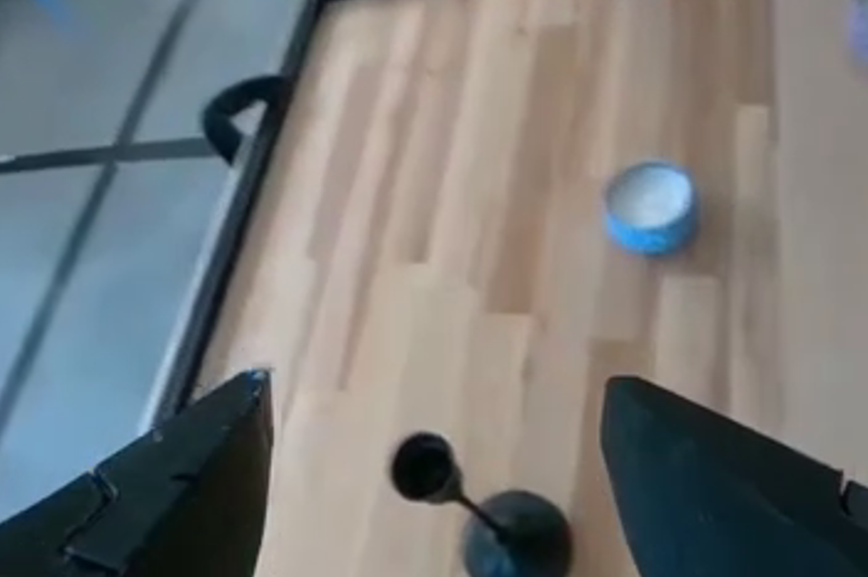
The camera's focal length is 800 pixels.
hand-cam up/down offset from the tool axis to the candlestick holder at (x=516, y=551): 25.9 centimetres down
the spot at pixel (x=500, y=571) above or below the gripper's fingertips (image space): below
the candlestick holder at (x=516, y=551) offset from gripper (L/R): 8.0 centimetres to the right
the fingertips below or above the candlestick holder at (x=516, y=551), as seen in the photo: above
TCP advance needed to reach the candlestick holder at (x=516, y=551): 30.1 centimetres
